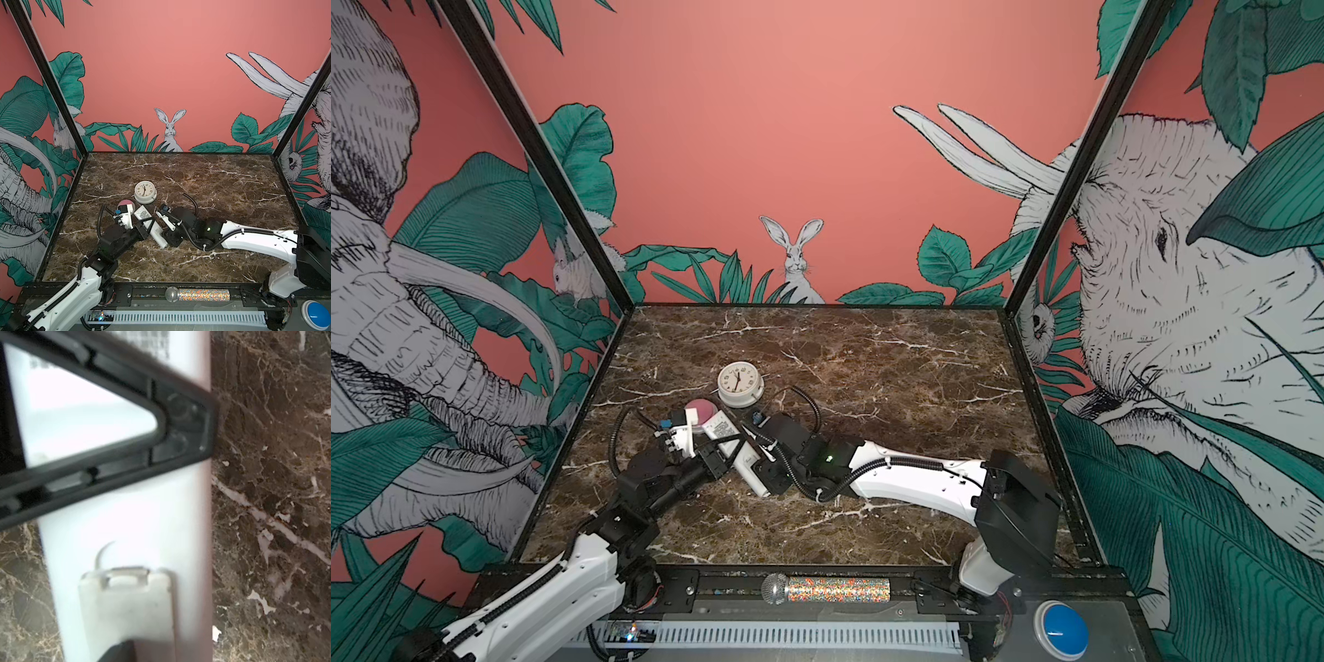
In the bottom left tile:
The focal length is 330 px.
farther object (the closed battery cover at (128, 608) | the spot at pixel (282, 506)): spot at pixel (282, 506)
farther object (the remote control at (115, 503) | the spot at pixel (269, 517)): spot at pixel (269, 517)
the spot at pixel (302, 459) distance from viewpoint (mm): 223
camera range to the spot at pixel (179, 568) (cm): 9.6
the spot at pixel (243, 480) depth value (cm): 23.1
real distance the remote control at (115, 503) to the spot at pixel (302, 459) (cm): 17.6
